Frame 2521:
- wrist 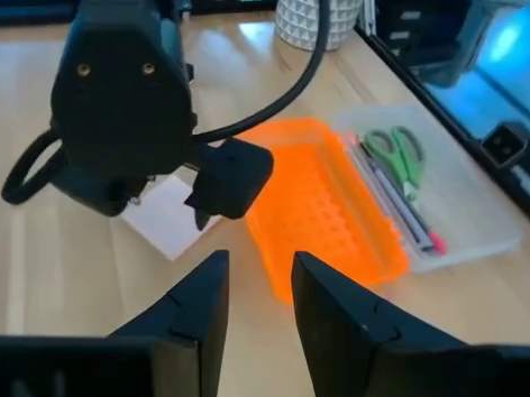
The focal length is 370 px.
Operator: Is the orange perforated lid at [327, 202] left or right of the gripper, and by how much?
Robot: 99 mm right
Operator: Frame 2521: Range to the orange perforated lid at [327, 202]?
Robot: 409 mm
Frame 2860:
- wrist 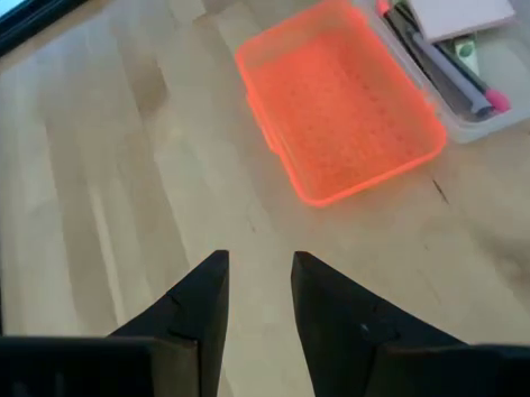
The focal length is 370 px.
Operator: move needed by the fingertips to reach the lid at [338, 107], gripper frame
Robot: 102 mm right; 23 mm up; 290 mm forward
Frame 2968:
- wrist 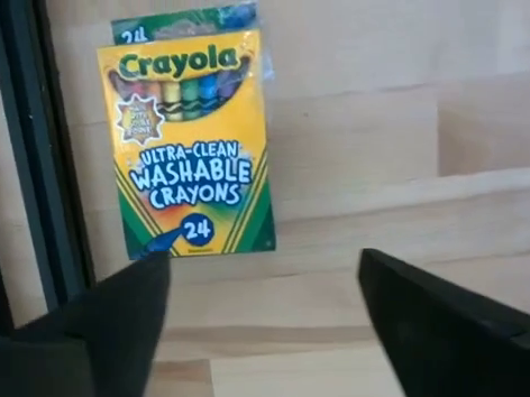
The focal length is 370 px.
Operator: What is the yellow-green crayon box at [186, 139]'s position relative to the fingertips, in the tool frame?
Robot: 29 mm left; 28 mm up; 66 mm forward
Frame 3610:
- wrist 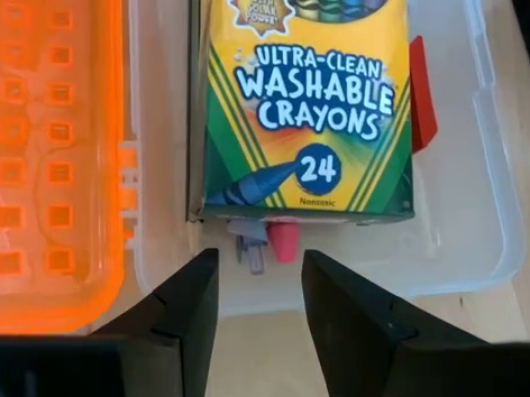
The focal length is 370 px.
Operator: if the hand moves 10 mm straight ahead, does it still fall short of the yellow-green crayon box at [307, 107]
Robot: yes
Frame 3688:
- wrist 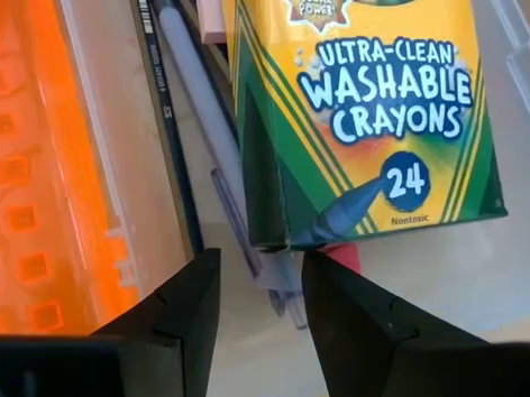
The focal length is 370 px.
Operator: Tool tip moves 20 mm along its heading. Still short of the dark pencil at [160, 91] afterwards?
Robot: yes
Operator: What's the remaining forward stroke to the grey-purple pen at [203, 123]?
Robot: 31 mm
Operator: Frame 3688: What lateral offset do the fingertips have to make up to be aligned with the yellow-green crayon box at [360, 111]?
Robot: 22 mm right
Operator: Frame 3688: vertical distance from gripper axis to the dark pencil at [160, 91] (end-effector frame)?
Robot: 49 mm up
